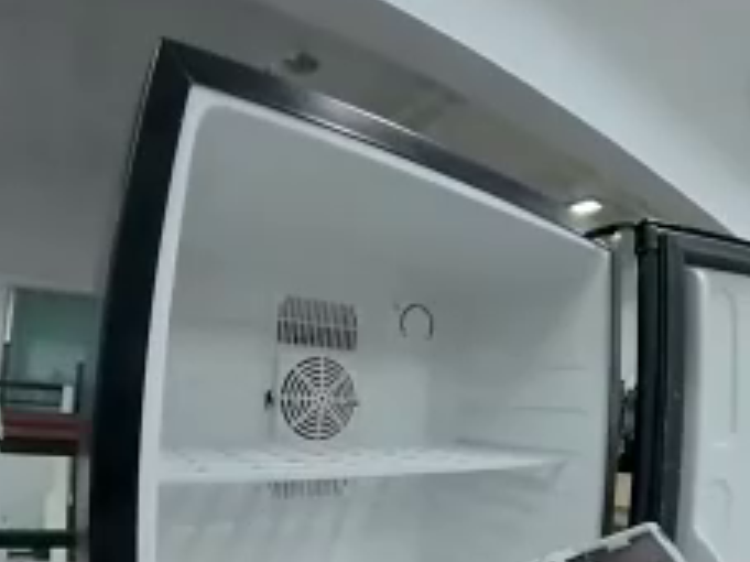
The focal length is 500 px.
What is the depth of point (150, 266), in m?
0.206
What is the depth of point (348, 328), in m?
0.512
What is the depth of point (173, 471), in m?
0.252
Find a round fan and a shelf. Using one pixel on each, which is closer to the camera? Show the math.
Round fan: at (318, 391), depth ≈ 47.4 cm
Shelf: at (371, 467), depth ≈ 33.1 cm
Comparison: 33.1 < 47.4
Closer: shelf
